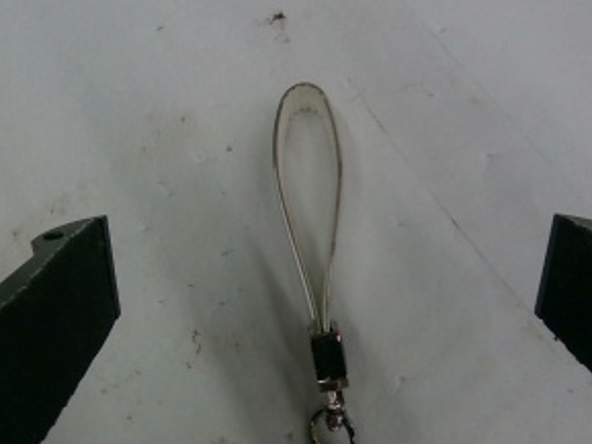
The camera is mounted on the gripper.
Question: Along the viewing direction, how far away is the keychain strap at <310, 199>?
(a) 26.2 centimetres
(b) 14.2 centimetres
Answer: (b) 14.2 centimetres

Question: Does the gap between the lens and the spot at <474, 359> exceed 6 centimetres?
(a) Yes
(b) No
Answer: (a) Yes

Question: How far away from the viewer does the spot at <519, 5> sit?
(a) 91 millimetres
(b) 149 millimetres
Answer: (b) 149 millimetres

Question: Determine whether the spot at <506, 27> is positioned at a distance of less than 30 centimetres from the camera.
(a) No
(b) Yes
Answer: (b) Yes

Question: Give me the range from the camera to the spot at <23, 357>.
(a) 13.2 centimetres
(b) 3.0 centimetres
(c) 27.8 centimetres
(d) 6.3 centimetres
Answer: (d) 6.3 centimetres

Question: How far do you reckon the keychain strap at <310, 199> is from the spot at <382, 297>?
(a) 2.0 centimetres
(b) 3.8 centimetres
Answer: (b) 3.8 centimetres

